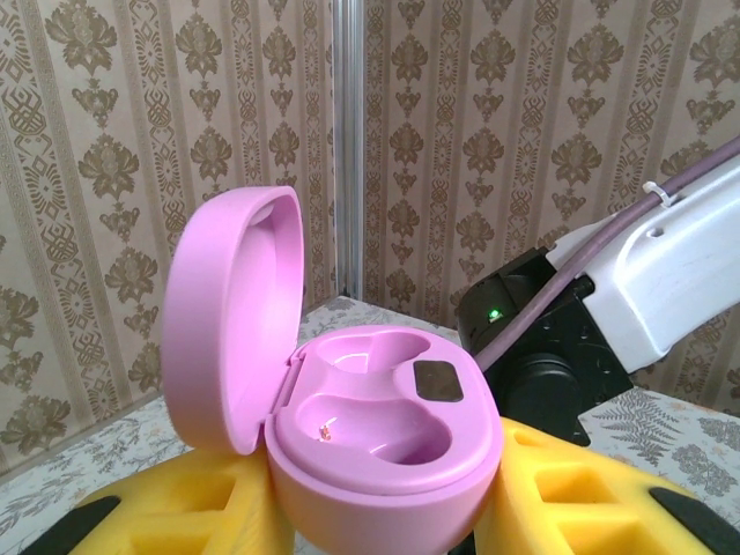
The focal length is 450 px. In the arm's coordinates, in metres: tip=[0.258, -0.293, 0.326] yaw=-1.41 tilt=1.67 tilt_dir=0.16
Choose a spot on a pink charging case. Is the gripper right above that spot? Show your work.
Pink charging case: at (382, 428)
Going straight down, the gripper lands at: (382, 443)
Error right in the image ≈ 0.000 m
Error up in the image ≈ -0.011 m (measured parallel to the ground, though from here the point appears above the landing spot)
Image right, in the arm's axes = (cos(yaw), sin(yaw)) = (cos(-1.41), sin(-1.41)) = (0.160, -0.987)
Image up, in the arm's axes = (-sin(yaw), cos(yaw)) = (0.987, 0.160)
Move = error right × image right + error up × image up = 0.000 × (0.160, -0.987) + (-0.011) × (0.987, 0.160) = (-0.011, -0.002) m
Target = tip + move = (0.258, -0.293) + (-0.011, -0.002) = (0.247, -0.295) m
Length of the move = √((-0.011)² + (-0.002)²) = 0.011 m
Lined up (within 0.02 m)? 0.011 < 0.02, so yes
